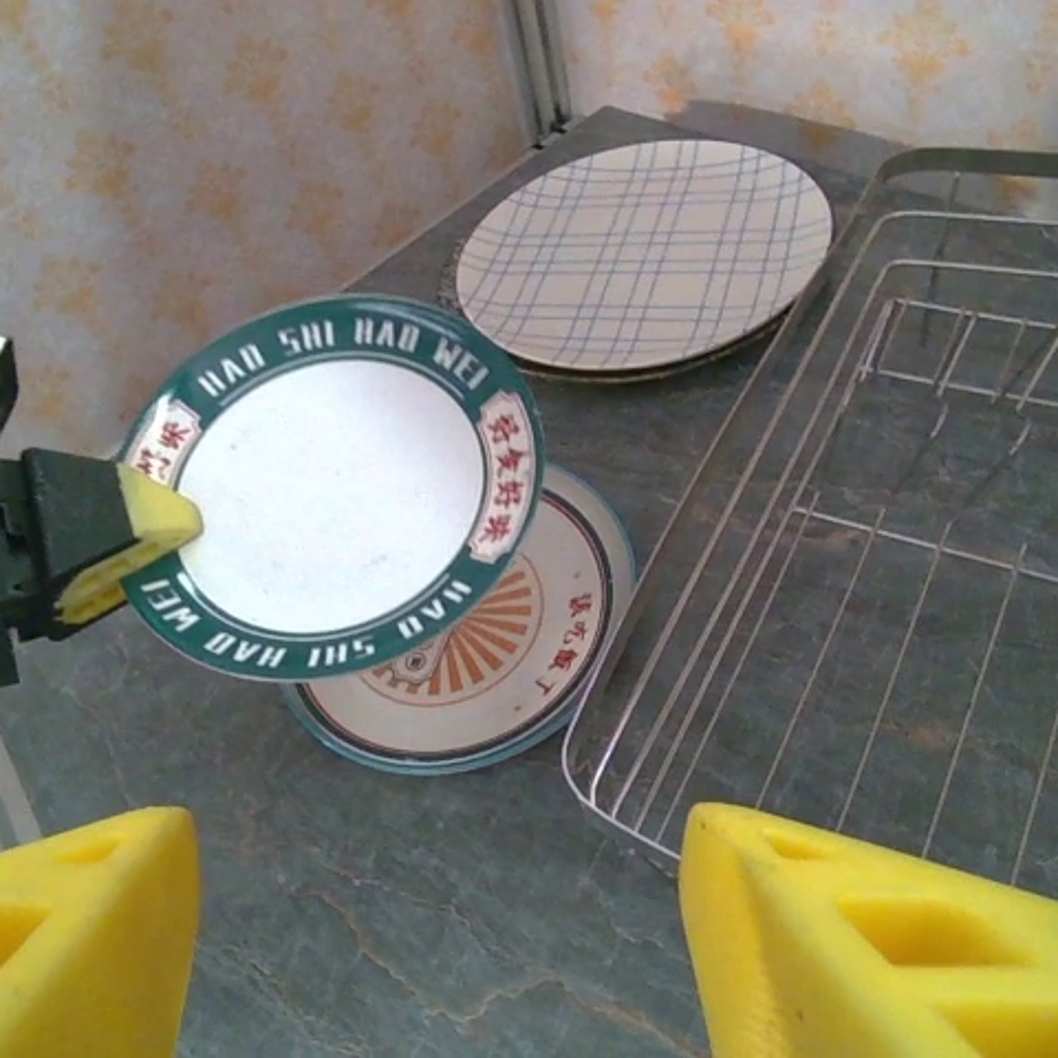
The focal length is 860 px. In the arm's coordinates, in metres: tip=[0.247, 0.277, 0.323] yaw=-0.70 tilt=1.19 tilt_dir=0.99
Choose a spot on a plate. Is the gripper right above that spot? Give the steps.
Plate: pixel (351, 439)
Spot straight below the gripper: below the picture
Offset right in the picture ≈ -0.081 m
Offset up in the picture ≈ 0.238 m
Picture right, in the arm's axes = (cos(yaw), sin(yaw)) = (cos(-0.70), sin(-0.70)) = (0.765, -0.644)
Picture up, in the arm's axes = (-sin(yaw), cos(yaw)) = (0.644, 0.765)
Move = offset right × picture right + offset up × picture up = -0.081 × (0.765, -0.644) + 0.238 × (0.644, 0.765) = (0.091, 0.234) m
Target = tip + move = (0.247, 0.277) + (0.091, 0.234) = (0.338, 0.511) m
Length of the move = √(0.091² + 0.234²) = 0.251 m
Lined up (within 0.02 m)? 0.251 ≥ 0.02, so no
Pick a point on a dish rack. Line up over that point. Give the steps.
Dish rack: pixel (876, 638)
Spot straight below the gripper: below the picture
Offset right in the picture ≈ 0.132 m
Offset up in the picture ≈ 0.194 m
Picture right, in the arm's axes = (cos(yaw), sin(yaw)) = (cos(-0.70), sin(-0.70)) = (0.765, -0.644)
Picture up, in the arm's axes = (-sin(yaw), cos(yaw)) = (0.644, 0.765)
Move = offset right × picture right + offset up × picture up = 0.132 × (0.765, -0.644) + 0.194 × (0.644, 0.765) = (0.226, 0.063) m
Target = tip + move = (0.247, 0.277) + (0.226, 0.063) = (0.473, 0.340) m
Length of the move = √(0.226² + 0.063²) = 0.235 m
Lined up to begin with (within 0.02 m)? 0.235 ≥ 0.02, so no
